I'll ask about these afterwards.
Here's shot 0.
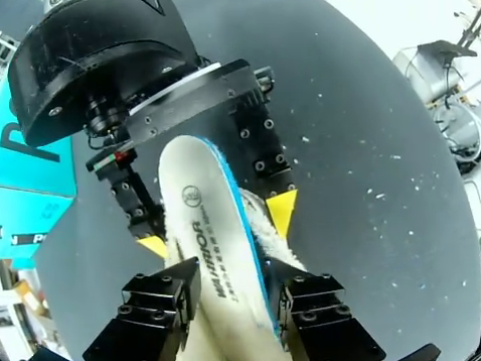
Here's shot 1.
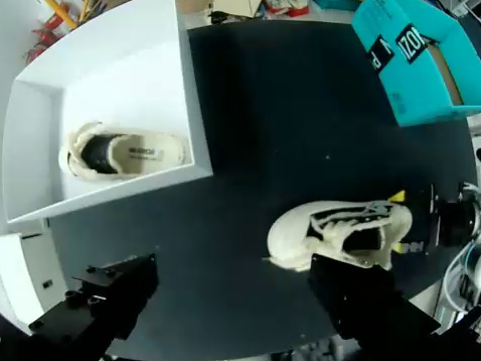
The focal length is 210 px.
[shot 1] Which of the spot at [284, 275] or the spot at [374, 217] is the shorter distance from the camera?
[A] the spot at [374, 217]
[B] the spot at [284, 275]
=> [A]
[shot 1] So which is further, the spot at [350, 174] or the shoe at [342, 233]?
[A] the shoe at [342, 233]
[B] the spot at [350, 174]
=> [B]
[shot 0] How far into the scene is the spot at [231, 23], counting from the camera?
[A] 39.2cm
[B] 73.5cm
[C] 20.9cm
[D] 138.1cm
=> [C]
